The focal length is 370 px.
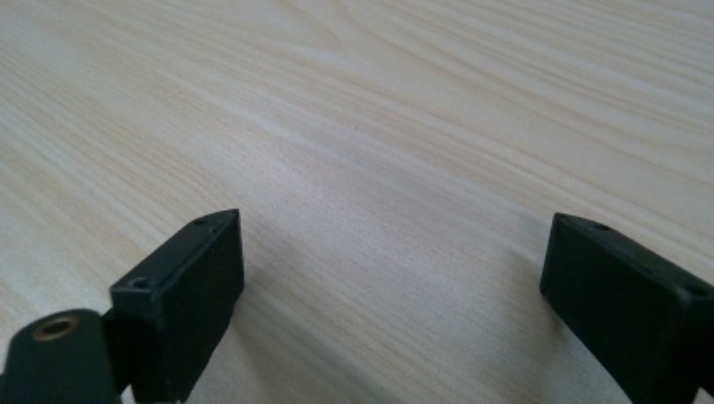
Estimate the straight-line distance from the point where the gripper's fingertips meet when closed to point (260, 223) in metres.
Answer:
0.039

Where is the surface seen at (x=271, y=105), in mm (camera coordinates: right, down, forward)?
(-31, -36, 135)

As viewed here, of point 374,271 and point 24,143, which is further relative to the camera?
point 24,143

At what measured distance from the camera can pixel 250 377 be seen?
9.3 cm

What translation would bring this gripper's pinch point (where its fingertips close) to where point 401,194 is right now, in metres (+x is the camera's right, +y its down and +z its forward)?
(0.006, -0.009, 0.005)

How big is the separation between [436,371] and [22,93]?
0.177 meters

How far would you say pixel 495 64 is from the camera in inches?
5.69

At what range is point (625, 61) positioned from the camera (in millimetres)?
145

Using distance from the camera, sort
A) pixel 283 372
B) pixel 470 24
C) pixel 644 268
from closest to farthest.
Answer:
pixel 644 268, pixel 283 372, pixel 470 24

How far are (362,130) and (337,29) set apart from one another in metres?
0.055

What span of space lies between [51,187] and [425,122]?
128mm

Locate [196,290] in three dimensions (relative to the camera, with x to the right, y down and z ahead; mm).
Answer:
(-27, 15, 62)

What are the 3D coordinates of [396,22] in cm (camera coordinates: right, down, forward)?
(1.7, -7.7, 15.7)

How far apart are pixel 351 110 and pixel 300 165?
0.097ft

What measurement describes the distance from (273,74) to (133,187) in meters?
0.065

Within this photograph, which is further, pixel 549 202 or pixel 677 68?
pixel 677 68

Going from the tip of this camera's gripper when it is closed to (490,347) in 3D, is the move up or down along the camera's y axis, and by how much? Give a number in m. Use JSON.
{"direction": "down", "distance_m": 0.032}

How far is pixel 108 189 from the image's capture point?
4.69 inches

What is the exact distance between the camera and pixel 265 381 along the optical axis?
9.3 cm

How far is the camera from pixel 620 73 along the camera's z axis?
142mm

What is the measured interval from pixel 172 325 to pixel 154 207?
0.239ft

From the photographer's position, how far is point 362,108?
0.440 ft

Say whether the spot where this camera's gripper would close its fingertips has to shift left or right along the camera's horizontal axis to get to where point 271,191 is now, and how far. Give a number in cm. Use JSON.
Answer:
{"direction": "left", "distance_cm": 3.6}

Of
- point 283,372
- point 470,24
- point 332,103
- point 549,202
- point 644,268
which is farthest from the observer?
point 470,24

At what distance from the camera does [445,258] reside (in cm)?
10.7

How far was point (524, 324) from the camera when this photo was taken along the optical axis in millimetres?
99

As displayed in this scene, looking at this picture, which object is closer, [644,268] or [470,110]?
[644,268]
